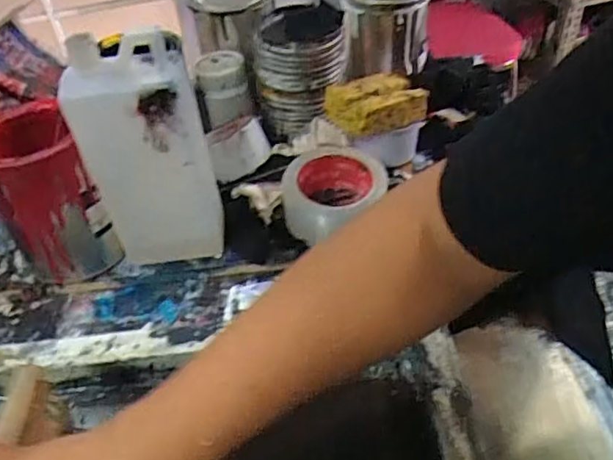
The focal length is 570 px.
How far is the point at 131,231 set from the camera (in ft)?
1.776

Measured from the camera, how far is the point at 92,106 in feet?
1.454

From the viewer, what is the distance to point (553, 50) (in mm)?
1894

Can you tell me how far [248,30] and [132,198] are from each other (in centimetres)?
28.3

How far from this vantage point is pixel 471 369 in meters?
0.482

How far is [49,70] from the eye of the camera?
61.5cm

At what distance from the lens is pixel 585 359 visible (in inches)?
18.47

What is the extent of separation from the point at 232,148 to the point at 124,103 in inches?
6.71

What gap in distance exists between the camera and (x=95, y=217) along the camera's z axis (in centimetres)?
52.7

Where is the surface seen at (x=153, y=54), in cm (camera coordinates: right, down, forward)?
(-12.2, -14.0, 45.3)

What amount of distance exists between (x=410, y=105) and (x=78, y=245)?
372 mm

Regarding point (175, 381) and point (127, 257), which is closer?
point (175, 381)

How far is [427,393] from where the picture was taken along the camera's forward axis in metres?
0.422

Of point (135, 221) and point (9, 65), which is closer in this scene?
point (135, 221)

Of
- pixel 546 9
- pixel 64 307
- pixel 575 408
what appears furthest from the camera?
pixel 546 9

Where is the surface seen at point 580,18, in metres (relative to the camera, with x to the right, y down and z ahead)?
(0.908, -0.704, 1.893)

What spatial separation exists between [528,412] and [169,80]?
15.02 inches

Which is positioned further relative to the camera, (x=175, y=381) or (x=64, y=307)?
(x=64, y=307)

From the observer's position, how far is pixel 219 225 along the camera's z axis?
21.63 inches

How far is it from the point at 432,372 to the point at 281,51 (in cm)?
37.4

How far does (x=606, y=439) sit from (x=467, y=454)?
118 mm

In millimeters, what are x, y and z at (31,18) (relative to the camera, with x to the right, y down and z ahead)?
(-982, -753, 2019)

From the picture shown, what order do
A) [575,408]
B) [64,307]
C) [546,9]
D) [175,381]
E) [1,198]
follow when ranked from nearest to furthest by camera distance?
[175,381]
[575,408]
[1,198]
[64,307]
[546,9]
